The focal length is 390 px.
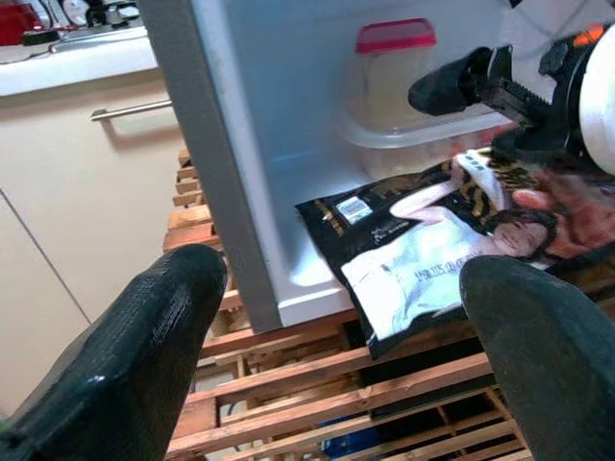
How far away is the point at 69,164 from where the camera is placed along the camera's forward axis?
62.4cm

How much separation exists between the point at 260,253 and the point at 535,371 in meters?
0.190

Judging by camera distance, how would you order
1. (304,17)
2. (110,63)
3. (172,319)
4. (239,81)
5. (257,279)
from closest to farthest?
(172,319) → (239,81) → (257,279) → (304,17) → (110,63)

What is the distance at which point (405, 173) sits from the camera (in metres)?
0.331

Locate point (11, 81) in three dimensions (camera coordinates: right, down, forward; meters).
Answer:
(-0.418, -0.211, 0.541)

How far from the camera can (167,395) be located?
7.1 cm

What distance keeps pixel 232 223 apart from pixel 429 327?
12.7 cm

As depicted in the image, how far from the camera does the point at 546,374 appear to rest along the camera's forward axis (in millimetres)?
69

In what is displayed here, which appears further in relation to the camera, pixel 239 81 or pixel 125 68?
pixel 125 68

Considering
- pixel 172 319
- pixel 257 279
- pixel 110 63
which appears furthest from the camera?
pixel 110 63

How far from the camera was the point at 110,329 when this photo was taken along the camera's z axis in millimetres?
62

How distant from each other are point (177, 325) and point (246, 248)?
17.2 cm

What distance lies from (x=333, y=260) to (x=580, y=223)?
5.82 inches

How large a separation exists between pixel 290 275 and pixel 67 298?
682 millimetres

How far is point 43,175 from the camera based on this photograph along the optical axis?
0.626 metres

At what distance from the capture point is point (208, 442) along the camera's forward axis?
0.227 m

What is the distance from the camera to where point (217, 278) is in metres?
0.093

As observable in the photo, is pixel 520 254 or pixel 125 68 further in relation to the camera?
pixel 125 68

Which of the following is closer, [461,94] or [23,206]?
[461,94]

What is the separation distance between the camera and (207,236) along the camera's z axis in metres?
0.394

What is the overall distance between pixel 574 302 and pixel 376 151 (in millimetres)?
279

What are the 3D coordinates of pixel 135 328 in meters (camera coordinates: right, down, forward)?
(-0.028, 0.016, 0.063)

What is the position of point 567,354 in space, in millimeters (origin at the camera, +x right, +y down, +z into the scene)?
(43, 20, 63)
